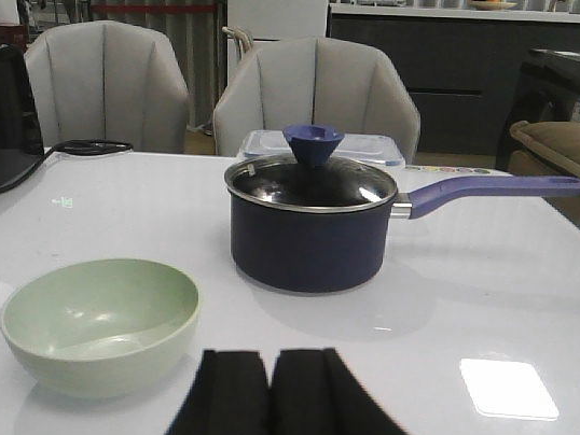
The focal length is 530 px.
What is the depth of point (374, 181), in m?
0.536
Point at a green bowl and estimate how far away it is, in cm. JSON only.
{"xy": [100, 323], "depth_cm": 45.9}
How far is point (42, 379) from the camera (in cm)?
34.4
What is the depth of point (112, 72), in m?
1.498
